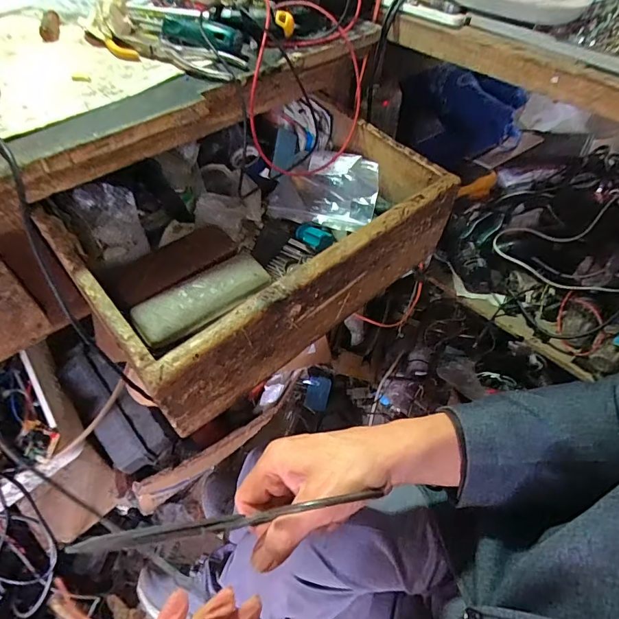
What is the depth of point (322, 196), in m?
0.546
